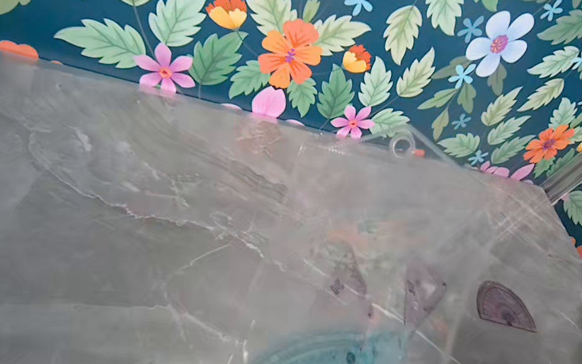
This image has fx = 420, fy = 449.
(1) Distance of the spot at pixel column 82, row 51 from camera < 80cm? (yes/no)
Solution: Yes
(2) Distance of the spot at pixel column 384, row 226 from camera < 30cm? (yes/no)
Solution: No
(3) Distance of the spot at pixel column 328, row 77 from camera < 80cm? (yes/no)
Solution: Yes
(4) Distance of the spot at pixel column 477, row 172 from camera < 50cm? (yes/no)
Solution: No
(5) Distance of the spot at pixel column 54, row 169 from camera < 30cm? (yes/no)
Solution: No
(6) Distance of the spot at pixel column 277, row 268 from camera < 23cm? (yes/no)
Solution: No
